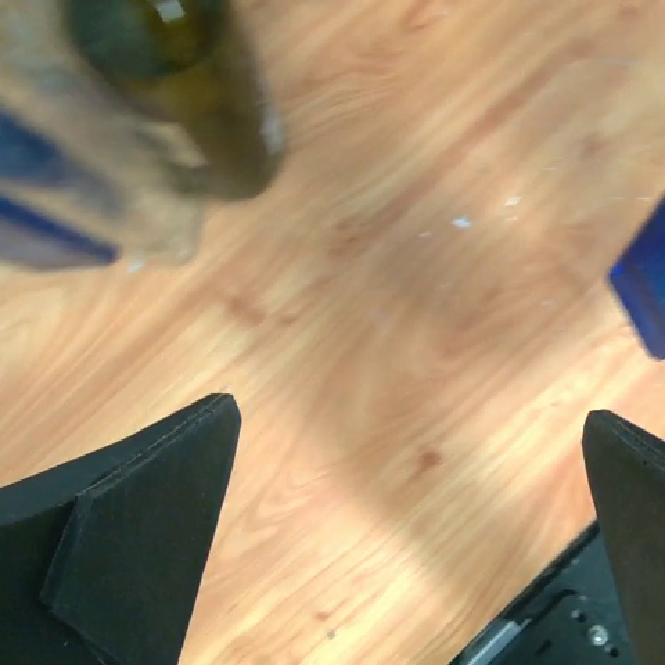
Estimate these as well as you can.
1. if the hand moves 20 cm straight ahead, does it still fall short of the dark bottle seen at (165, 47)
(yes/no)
no
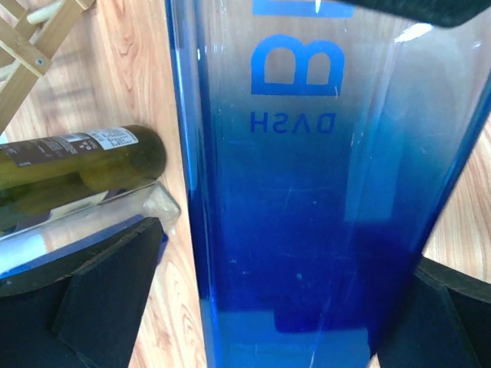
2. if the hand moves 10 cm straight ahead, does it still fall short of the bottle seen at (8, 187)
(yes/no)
no
